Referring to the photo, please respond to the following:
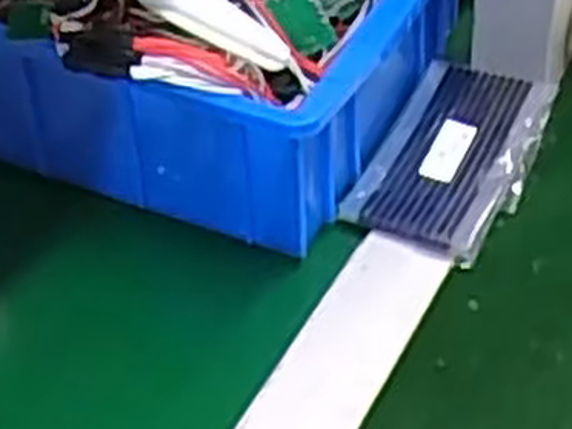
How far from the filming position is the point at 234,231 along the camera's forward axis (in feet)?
1.728

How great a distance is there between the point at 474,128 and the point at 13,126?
0.689ft

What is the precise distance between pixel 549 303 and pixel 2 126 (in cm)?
25.3

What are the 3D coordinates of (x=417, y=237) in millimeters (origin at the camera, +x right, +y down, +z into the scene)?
(57, 10, 513)

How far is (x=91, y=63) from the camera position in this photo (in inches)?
18.41

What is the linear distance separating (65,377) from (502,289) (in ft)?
0.607

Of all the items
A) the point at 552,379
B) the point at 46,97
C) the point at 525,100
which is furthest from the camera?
the point at 525,100

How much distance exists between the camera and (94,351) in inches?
19.89

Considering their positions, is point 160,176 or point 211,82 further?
point 160,176

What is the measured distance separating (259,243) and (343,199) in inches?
1.75

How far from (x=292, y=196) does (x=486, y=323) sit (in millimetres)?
98

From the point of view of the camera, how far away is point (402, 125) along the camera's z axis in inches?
22.15

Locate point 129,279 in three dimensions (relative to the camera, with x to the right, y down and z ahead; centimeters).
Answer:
(-6.8, 2.8, 52.3)

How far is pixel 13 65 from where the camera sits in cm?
50.3

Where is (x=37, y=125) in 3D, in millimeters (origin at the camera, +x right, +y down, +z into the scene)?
(-110, -39, 523)

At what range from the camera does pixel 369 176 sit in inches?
21.13

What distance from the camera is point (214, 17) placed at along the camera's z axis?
1.617 ft

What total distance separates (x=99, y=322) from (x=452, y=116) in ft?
0.614

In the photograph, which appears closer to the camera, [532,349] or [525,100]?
[532,349]

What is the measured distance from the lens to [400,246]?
1.680 ft

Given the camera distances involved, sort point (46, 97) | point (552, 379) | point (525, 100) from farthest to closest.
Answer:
point (525, 100)
point (46, 97)
point (552, 379)

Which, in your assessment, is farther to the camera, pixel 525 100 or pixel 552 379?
pixel 525 100

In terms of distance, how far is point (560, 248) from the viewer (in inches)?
20.00
